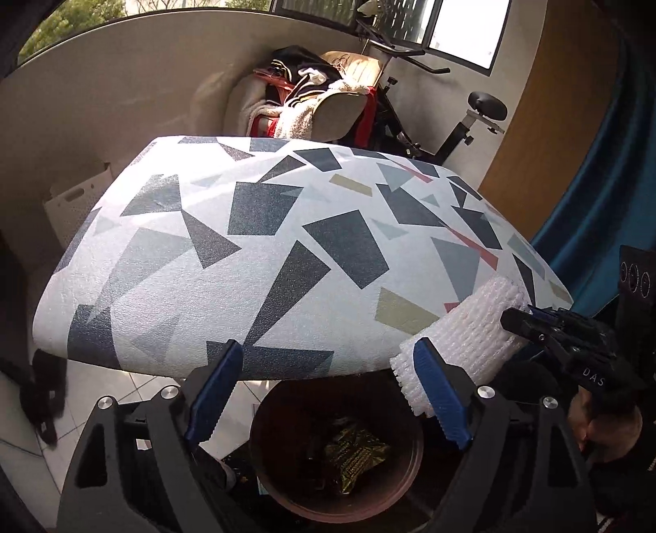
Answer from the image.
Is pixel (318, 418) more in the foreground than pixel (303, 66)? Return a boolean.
True
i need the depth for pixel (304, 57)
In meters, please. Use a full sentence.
The camera depth at pixel (304, 57) is 0.887 m.
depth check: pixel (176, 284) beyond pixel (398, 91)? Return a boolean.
False
